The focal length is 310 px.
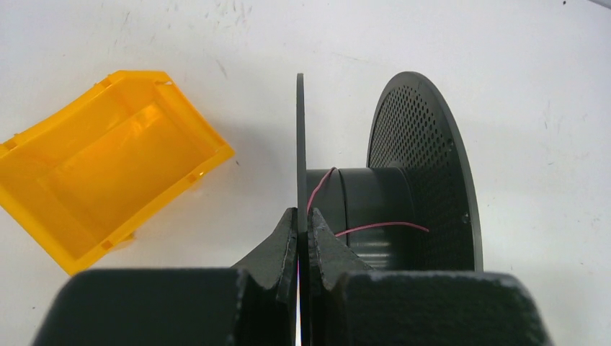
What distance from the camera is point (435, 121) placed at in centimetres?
15.9

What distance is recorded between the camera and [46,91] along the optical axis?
33.1cm

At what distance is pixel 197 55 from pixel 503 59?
1.611 feet

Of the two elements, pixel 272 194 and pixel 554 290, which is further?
pixel 554 290

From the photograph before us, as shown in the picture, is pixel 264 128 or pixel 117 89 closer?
pixel 117 89

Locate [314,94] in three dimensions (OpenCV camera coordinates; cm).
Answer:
(0.6, -10.8, 41.8)

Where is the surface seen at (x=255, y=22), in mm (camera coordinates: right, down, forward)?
(-71, -201, 409)

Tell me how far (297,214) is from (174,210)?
0.268 metres

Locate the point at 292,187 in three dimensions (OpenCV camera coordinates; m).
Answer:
(-0.021, 0.015, 0.391)

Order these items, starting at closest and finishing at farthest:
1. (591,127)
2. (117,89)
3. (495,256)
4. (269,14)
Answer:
(117,89) < (269,14) < (495,256) < (591,127)

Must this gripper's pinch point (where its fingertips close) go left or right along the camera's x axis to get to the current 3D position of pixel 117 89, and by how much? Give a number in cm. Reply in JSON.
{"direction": "left", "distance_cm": 17.7}

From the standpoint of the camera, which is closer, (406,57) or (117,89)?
(117,89)

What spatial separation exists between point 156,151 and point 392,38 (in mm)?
365

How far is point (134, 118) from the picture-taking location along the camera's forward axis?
0.350 m

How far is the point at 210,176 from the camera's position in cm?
36.6

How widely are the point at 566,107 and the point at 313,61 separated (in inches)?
18.60

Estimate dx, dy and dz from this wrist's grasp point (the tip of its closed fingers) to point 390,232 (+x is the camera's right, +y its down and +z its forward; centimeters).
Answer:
(4.8, 1.4, 2.8)

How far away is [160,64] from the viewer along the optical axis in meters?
0.367

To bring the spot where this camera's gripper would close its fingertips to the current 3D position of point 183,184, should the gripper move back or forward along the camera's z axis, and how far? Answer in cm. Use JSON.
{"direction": "forward", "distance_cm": 13.5}

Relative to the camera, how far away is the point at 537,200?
1.653ft

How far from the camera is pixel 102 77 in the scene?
1.141ft

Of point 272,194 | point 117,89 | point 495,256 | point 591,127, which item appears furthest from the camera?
point 591,127

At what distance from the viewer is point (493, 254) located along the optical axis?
465 mm

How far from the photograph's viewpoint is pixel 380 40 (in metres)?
0.460

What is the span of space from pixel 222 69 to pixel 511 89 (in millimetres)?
469

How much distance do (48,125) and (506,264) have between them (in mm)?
587

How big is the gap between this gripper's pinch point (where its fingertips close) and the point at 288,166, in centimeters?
24.8
